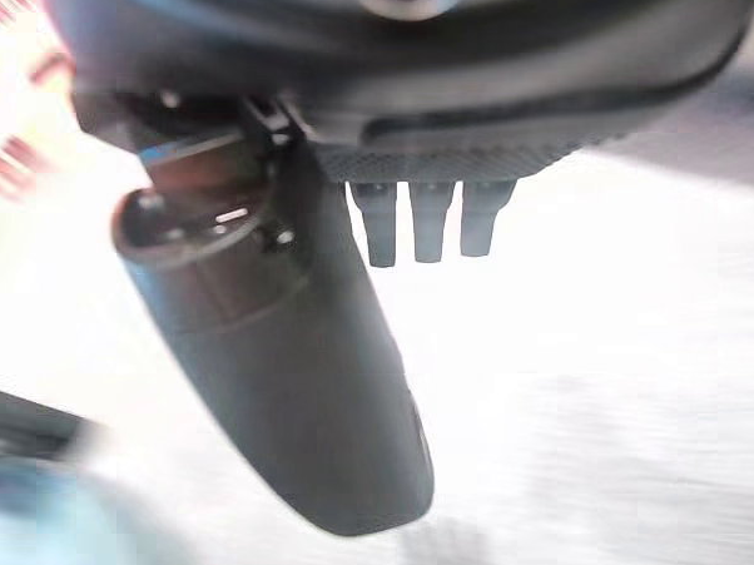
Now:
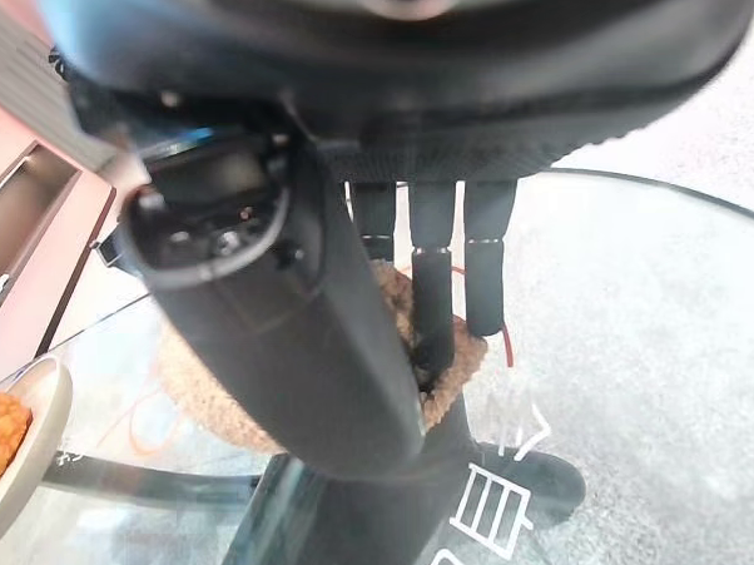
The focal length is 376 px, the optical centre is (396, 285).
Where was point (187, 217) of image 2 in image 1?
on the gripper
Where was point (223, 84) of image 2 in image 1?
on the gripper
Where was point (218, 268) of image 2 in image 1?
moved
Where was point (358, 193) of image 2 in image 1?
moved
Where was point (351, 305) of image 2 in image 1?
moved
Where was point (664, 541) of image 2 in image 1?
out of view
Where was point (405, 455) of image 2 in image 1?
moved
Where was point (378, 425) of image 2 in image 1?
moved
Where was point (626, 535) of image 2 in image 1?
out of view
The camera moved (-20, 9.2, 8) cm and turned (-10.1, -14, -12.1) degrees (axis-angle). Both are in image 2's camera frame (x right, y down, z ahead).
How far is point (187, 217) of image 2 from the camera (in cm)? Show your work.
In image 1: it moves with the camera, so can't triangulate
Depth by eye ~ 5.5 cm
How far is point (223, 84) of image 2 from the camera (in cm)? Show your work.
In image 1: it moves with the camera, so can't triangulate
Depth by eye ~ 4.8 cm
